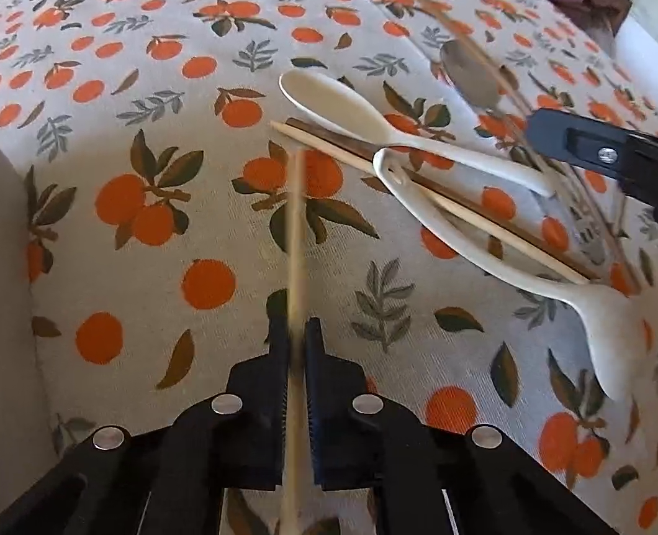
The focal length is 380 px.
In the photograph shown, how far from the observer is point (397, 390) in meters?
0.135

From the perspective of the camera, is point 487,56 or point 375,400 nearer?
point 375,400

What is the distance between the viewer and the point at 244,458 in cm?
7.0

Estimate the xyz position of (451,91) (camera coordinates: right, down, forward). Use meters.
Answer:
(0.079, -0.107, 0.212)

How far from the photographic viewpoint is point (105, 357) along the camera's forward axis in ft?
0.404

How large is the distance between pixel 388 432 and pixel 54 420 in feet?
0.402

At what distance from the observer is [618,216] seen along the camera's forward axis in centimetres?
19.2

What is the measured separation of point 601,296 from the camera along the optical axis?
139 mm

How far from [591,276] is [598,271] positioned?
1.2cm

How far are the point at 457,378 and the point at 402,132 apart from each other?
12.0 cm

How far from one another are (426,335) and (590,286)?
84 millimetres

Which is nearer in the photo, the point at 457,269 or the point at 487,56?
the point at 457,269

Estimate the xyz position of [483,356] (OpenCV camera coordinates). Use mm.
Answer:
(63, 37, 145)

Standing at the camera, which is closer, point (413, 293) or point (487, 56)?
point (413, 293)

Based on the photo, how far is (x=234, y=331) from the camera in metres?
0.136

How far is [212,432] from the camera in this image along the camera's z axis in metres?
0.070

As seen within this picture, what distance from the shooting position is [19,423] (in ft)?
0.285
